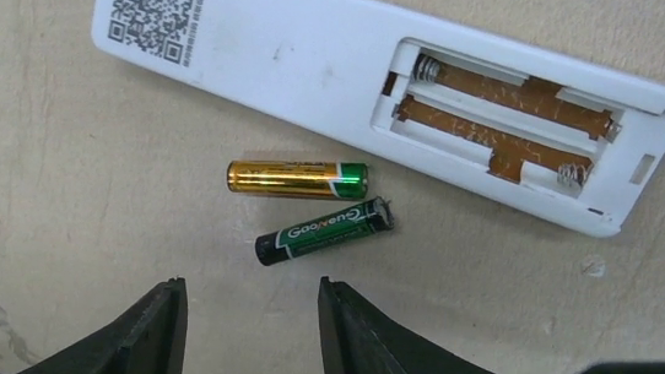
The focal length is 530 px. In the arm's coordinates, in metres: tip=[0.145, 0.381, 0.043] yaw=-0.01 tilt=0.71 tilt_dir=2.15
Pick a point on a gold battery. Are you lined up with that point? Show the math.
Gold battery: at (274, 179)
Going straight down, the gripper lands at: (286, 266)
Error right in the image ≈ -0.002 m
Error up in the image ≈ 0.029 m
Image right, in the arm's axes = (cos(yaw), sin(yaw)) = (cos(-0.01), sin(-0.01)) = (1.000, -0.010)
Image up, in the arm's axes = (-sin(yaw), cos(yaw)) = (0.010, 1.000)
Move = error right * image right + error up * image up = -0.002 * (1.000, -0.010) + 0.029 * (0.010, 1.000) = (-0.002, 0.029) m
Target = tip + move = (0.145, 0.381) + (-0.002, 0.029) = (0.143, 0.410) m
Distance to move = sqrt((-0.002)^2 + 0.029^2) = 0.029 m
Lined up (within 0.02 m)? 0.029 >= 0.02, so no
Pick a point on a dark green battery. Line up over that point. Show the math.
Dark green battery: at (363, 220)
Going straight down, the gripper lands at: (286, 266)
Error right in the image ≈ 0.025 m
Error up in the image ≈ 0.019 m
Image right, in the arm's axes = (cos(yaw), sin(yaw)) = (cos(-0.01), sin(-0.01)) = (1.000, -0.010)
Image up, in the arm's axes = (-sin(yaw), cos(yaw)) = (0.010, 1.000)
Move = error right * image right + error up * image up = 0.025 * (1.000, -0.010) + 0.019 * (0.010, 1.000) = (0.025, 0.019) m
Target = tip + move = (0.145, 0.381) + (0.025, 0.019) = (0.170, 0.400) m
Distance to move = sqrt(0.025^2 + 0.019^2) = 0.031 m
Lined up already (within 0.02 m)? 0.031 >= 0.02, so no
